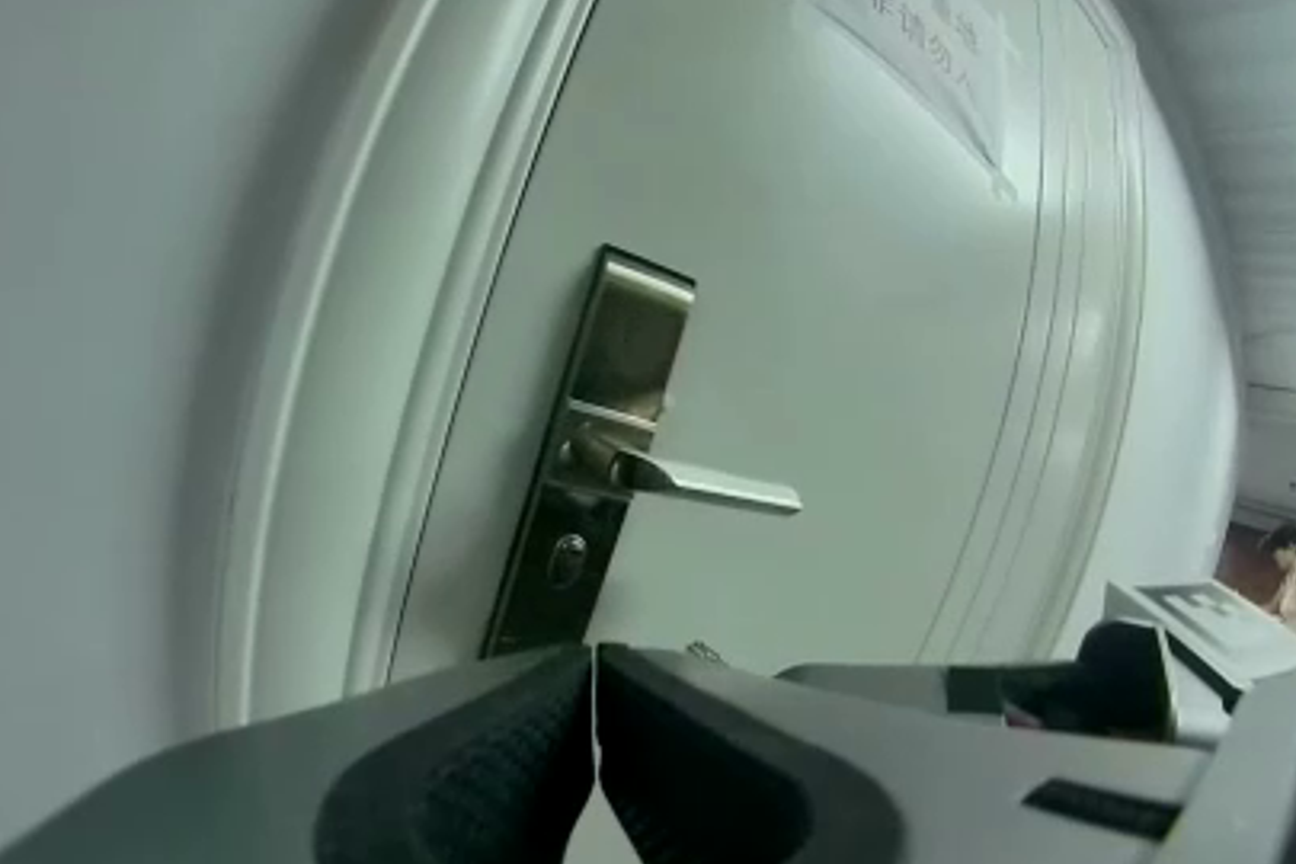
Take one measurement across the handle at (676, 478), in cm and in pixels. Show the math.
True size: about 14.8 cm
Endpoints: (572, 448), (796, 514)
Size in pixels = sqrt((796 - 572)^2 + (514 - 448)^2) = 234 px
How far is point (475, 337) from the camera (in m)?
0.288
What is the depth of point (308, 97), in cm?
23.0
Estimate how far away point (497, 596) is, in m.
0.311
